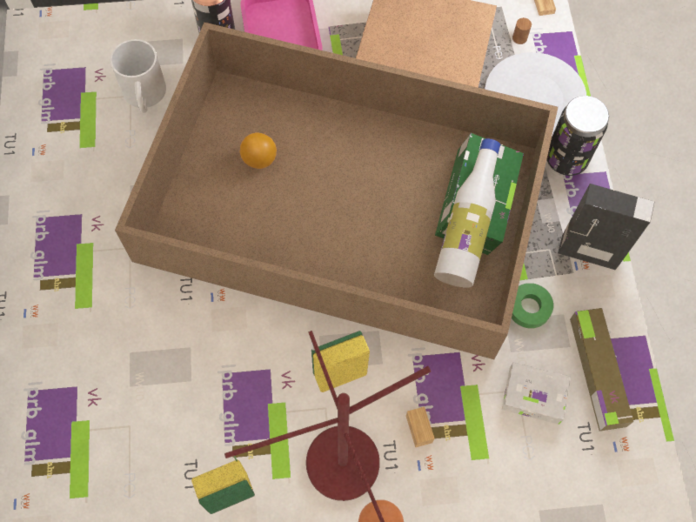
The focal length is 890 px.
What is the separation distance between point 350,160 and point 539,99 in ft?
1.169

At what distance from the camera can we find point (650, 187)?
2.205 m

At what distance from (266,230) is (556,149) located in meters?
0.495

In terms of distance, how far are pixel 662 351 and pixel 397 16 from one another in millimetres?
1028

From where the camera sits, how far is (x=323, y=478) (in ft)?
4.235

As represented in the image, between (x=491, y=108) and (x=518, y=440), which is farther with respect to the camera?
(x=491, y=108)

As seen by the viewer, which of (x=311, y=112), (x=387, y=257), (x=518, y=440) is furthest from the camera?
(x=311, y=112)

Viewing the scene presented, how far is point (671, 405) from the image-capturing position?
6.512ft

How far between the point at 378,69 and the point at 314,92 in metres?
0.157

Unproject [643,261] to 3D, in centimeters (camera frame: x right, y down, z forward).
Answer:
(70.7, 0.1, 212.5)

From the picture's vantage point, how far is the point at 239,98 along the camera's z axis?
61.53 inches

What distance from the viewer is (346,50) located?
5.276 ft

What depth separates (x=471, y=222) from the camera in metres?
1.325

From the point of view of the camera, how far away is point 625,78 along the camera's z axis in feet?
7.657

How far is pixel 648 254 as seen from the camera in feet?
6.996

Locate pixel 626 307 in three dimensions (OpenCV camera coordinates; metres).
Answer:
(0.444, 0.074, 1.415)

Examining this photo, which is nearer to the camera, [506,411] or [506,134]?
[506,411]
